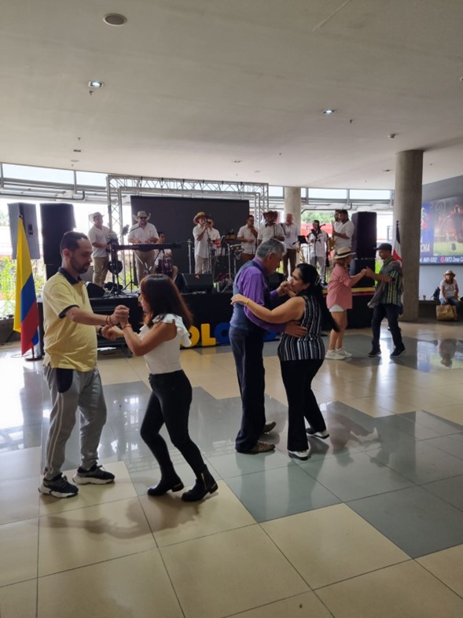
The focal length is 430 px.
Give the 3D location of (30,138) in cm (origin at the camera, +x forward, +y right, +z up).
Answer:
(799, -372, 314)

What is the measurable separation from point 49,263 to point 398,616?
22.3 feet

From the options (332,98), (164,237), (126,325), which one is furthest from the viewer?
(164,237)

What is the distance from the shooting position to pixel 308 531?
2.22 m

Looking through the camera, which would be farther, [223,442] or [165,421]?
[223,442]

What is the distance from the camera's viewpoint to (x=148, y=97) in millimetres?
6156

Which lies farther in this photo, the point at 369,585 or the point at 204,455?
the point at 204,455

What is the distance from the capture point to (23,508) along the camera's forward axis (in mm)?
2479

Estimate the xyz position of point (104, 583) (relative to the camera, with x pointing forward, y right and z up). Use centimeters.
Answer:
(187, -55, -119)

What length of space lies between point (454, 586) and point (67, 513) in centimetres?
195

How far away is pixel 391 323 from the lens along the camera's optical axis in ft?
20.3

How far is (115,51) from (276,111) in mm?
2864

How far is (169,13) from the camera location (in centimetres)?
405

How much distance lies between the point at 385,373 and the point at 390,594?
3.72m

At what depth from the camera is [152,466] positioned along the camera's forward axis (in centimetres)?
297

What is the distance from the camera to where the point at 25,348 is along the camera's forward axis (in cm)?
595

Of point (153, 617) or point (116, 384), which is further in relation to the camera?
point (116, 384)

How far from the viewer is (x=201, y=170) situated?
11.2 m

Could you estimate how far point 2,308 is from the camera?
28.0 ft

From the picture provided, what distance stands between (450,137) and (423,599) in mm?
8752

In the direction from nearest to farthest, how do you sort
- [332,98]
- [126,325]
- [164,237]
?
[126,325], [332,98], [164,237]

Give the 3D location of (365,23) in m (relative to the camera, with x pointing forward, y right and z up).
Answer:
(4.23, 1.31, 2.79)

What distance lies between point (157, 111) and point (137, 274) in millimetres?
3705
